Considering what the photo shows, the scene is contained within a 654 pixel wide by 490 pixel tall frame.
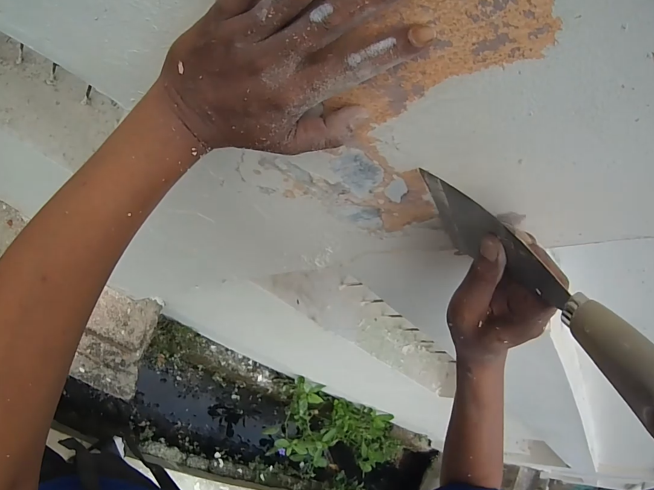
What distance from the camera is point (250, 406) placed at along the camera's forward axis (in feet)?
6.433

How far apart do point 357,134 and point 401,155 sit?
30mm

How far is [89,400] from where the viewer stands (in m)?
1.313

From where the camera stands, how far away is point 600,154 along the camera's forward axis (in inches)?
6.26

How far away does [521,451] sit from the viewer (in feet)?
6.845

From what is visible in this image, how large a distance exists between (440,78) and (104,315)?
3.391 feet

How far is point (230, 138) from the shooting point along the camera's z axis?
200 millimetres

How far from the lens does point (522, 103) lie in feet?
0.522

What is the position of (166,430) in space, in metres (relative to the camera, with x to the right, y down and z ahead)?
(-0.789, 0.913, 1.552)

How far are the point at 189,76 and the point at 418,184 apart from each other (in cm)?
15.7

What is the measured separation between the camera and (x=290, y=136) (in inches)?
8.08

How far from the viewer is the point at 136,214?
6.74 inches

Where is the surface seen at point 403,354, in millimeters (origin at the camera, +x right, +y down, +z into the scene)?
(211, 290, 962)

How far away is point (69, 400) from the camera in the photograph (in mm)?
1196

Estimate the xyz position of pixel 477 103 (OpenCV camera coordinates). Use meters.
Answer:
(0.078, -0.075, 0.171)
